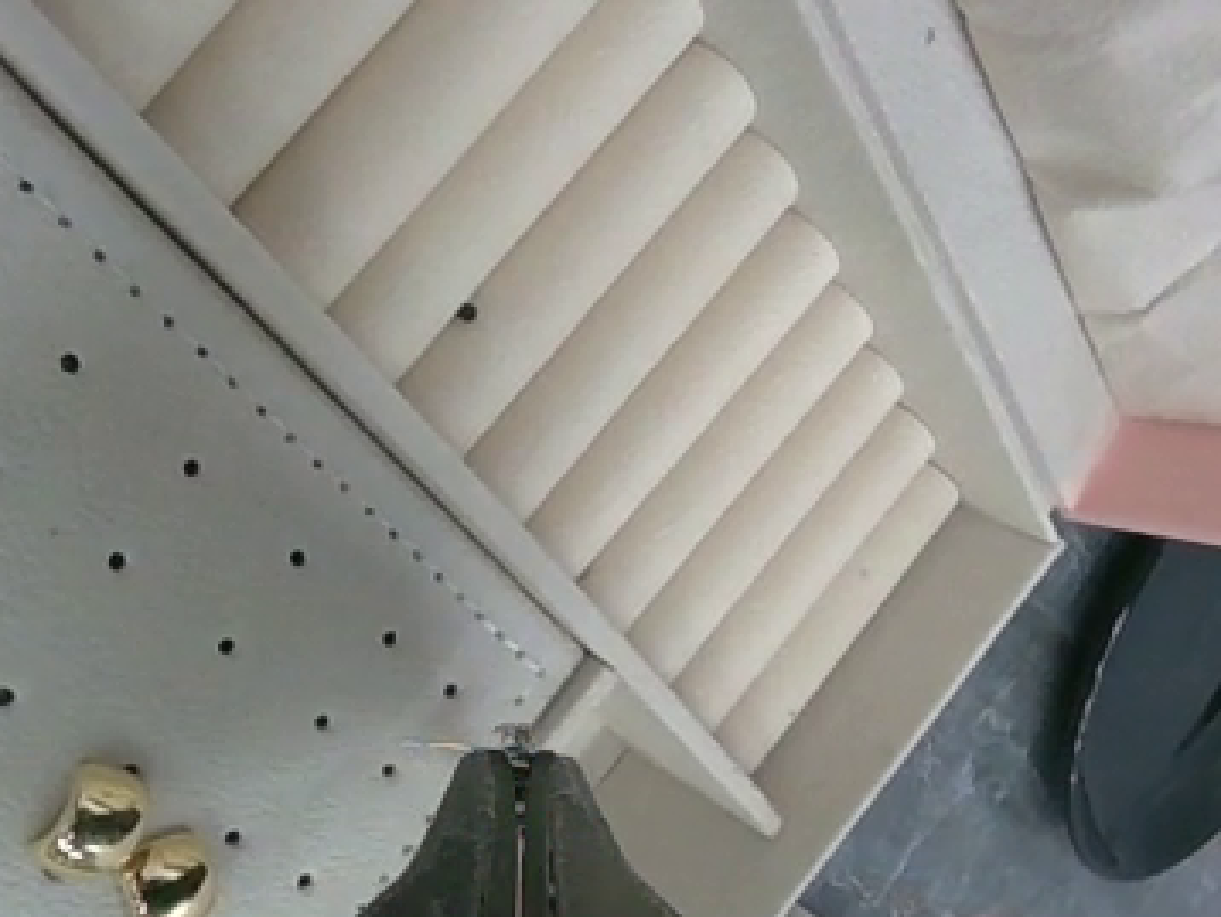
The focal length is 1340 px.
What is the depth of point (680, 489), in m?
0.180
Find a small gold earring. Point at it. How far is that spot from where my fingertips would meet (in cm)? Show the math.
Where the fingertips would meet: at (522, 776), depth ≈ 14.9 cm
Small gold earring: at (93, 833), depth ≈ 13.4 cm
Ahead = object depth - fingertip depth = 13.4 - 14.9 = -1.5 cm
Right of the fingertips ≈ -4.3 cm
Down from the fingertips ≈ 0.4 cm
Straight-line distance = √(ahead² + right² + down²) = √((-1.5)² + (-4.3)² + 0.4²) = 4.6 cm
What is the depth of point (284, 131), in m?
0.132
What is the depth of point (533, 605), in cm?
16.6
